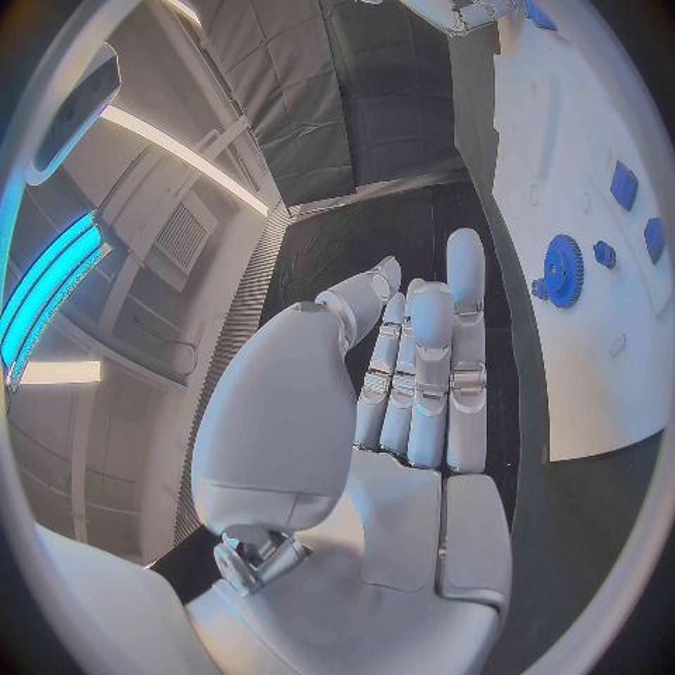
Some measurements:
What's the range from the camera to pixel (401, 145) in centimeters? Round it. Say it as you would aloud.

Eighty-eight centimetres

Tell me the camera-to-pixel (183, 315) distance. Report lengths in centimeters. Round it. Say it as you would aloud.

One hundred fifty-one centimetres

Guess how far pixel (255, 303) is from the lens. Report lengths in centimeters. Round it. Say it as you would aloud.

One hundred twenty-three centimetres

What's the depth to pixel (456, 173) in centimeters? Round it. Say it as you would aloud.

Ninety centimetres

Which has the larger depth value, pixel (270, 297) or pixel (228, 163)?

Pixel (228, 163)

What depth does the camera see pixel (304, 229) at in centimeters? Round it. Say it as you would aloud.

One hundred thirty-two centimetres

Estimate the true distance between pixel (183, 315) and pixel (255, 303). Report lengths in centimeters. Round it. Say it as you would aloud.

One hundred one centimetres

